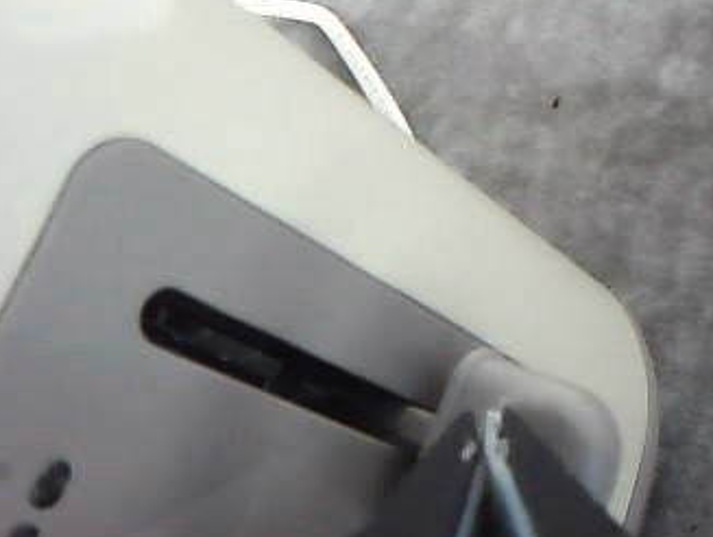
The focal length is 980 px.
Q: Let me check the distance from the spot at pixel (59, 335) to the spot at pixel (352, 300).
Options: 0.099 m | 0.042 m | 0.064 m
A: 0.042 m
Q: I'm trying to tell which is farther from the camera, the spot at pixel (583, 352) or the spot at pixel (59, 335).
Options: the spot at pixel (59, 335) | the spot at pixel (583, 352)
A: the spot at pixel (583, 352)
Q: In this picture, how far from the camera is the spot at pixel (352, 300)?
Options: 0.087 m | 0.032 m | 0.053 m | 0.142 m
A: 0.142 m
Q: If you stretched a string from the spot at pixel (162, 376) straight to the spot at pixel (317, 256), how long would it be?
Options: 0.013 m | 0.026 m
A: 0.026 m
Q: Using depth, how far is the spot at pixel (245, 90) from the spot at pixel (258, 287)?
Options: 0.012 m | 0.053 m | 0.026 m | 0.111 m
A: 0.026 m
